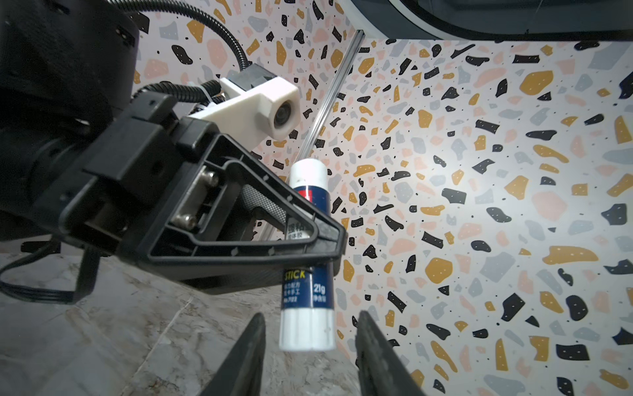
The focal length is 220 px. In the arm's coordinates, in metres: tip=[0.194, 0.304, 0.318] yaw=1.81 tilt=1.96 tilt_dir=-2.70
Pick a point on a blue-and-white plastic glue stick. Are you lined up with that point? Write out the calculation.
Blue-and-white plastic glue stick: pixel (306, 329)
Where the gripper would land if lowered straight down: (308, 322)
Gap right in the image ≈ -0.001 m
Gap up in the image ≈ -0.005 m
Image right, in the arm's axes = (cos(yaw), sin(yaw)) = (cos(1.81), sin(1.81)) = (-0.237, 0.972)
Image up, in the arm's axes = (-sin(yaw), cos(yaw)) = (-0.972, -0.237)
Move = gap right × image right + gap up × image up = -0.001 × (-0.237, 0.972) + (-0.005) × (-0.972, -0.237) = (0.005, 0.000) m
Target = tip + move = (0.194, 0.304) + (0.005, 0.000) = (0.199, 0.304) m
Length of the move = √(0.005² + 0.000²) = 0.005 m
Lined up (within 0.02 m)? 0.005 < 0.02, so yes
